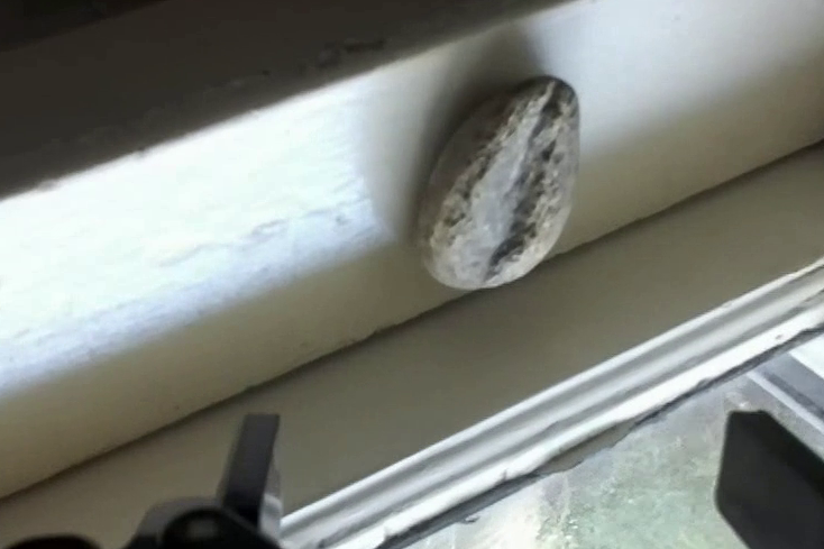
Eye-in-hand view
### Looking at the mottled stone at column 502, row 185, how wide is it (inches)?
Roughly 1.5 in.

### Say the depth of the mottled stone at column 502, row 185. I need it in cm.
Looks like 20.3 cm.

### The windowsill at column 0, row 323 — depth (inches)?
I'd say 7.6 in.

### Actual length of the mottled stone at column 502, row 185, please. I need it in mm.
I'd put the mottled stone at column 502, row 185 at 58 mm.

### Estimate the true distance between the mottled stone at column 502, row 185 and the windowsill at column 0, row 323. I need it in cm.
That's roughly 12.5 cm.

